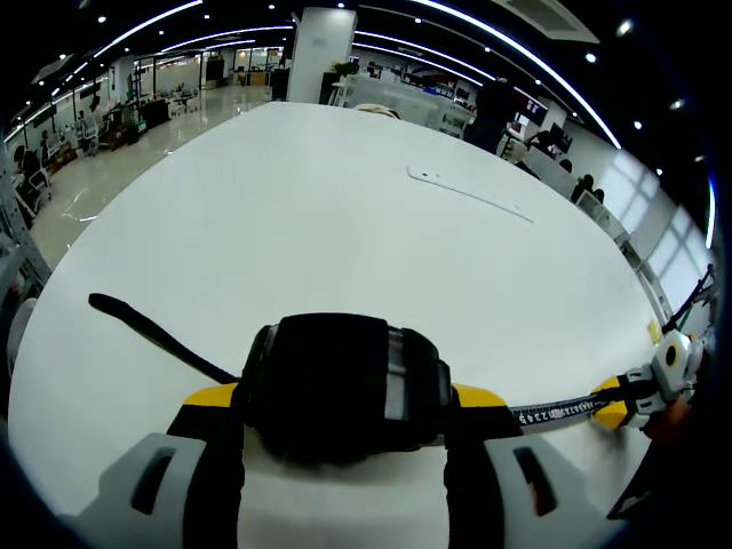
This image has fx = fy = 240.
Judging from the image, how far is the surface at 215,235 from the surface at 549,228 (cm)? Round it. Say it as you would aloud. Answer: Sixty-three centimetres
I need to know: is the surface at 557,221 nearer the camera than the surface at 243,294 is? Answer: No
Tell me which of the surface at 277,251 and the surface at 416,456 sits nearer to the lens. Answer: The surface at 416,456
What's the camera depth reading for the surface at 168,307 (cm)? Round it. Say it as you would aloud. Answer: Fourteen centimetres
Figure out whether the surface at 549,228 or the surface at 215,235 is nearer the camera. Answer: The surface at 215,235
